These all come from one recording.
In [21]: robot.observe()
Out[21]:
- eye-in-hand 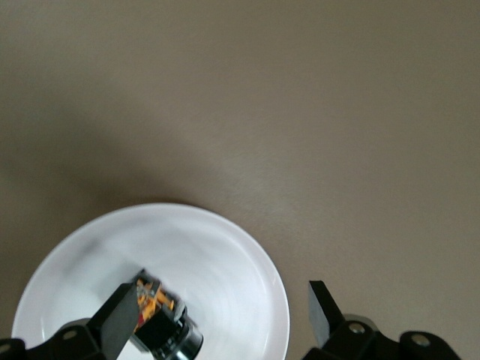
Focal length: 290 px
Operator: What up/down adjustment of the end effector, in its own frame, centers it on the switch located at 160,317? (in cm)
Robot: 2.9 down
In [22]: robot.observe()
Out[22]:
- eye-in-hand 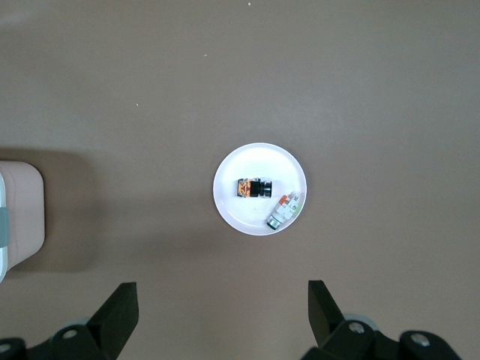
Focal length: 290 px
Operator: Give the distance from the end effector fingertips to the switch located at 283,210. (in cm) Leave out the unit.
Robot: 40.8
